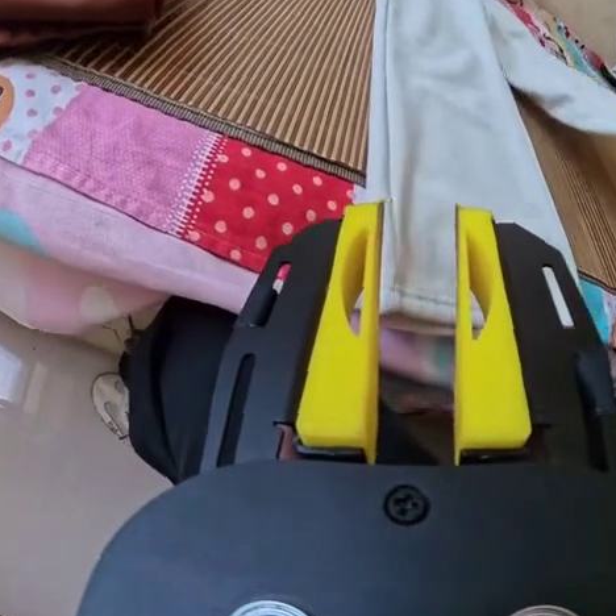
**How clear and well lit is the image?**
It is brightly lit and mostly clear, though a little soft in detail.

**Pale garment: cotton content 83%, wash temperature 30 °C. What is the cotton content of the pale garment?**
83%

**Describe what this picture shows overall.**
A gripper with yellow jaws on a black body points toward a pale garment lying on a brown slatted or woven mat. Under the mat is a colorful patchwork cloth with pink, red and polka-dot sections. A pale, shiny floor and some dark fabric are visible at the lower left.

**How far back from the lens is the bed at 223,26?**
It's 34.4 centimetres away.

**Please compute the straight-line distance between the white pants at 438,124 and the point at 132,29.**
Just about 35.8 centimetres.

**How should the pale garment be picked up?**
Pinch a fold of the fabric gently between the jaws and lift it slowly so it does not drag the mat or cloth beneath.

